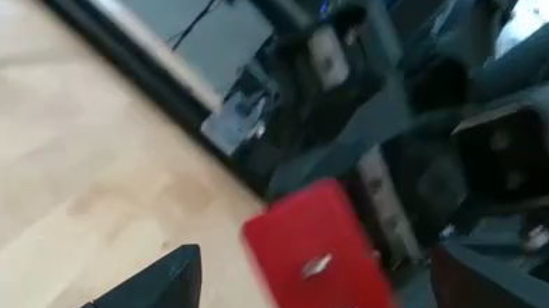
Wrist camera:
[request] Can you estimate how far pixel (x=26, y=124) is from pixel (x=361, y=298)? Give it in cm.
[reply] Close to 34.8 centimetres.
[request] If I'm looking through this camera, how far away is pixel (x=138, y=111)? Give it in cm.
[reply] I'd estimate 51.7 centimetres.
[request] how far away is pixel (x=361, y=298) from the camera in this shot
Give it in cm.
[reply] About 11.6 centimetres from the camera.
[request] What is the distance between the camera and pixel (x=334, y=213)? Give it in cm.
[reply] About 12.0 centimetres.
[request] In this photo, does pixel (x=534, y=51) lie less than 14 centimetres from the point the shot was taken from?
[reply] Nope
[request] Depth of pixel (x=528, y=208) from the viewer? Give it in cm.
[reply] 20.2 centimetres.
